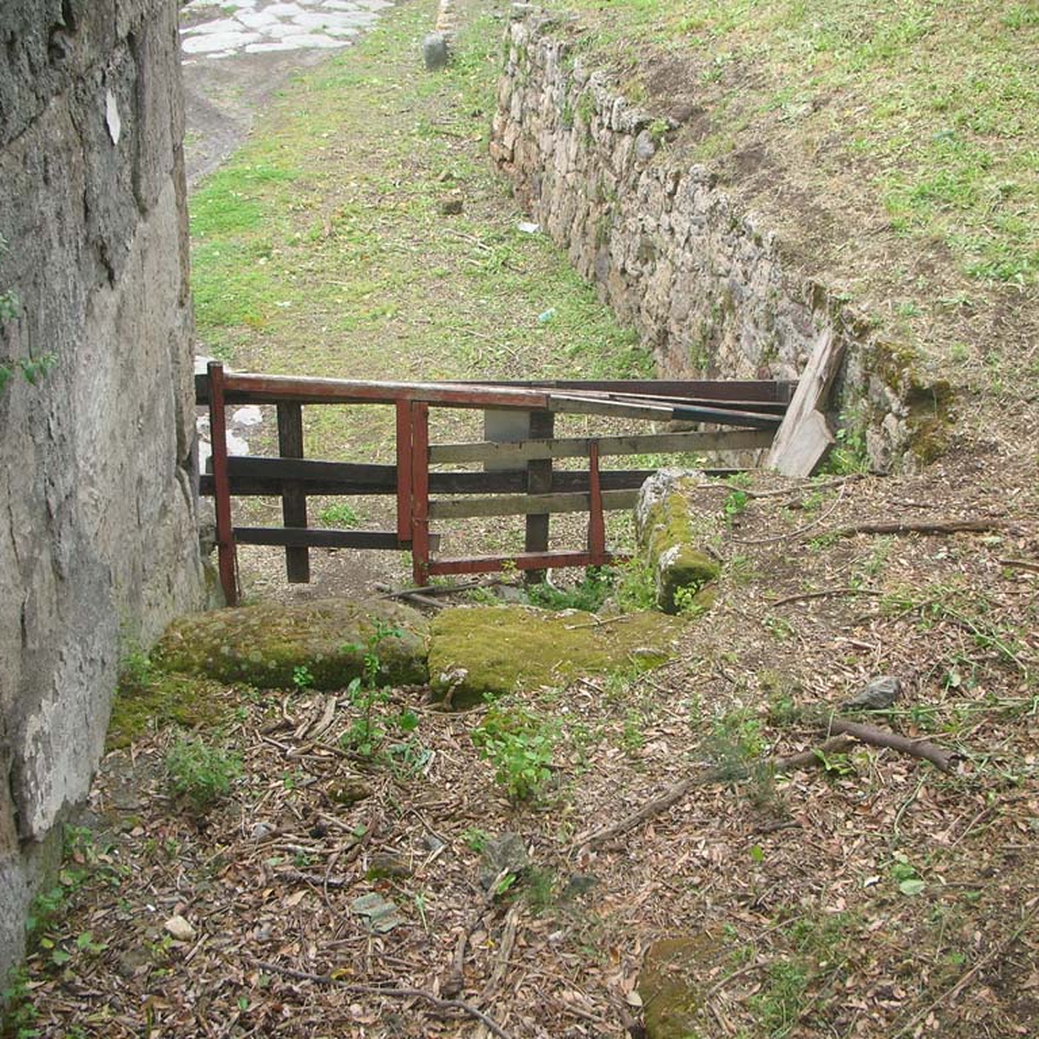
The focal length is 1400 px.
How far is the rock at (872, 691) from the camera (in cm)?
473.0
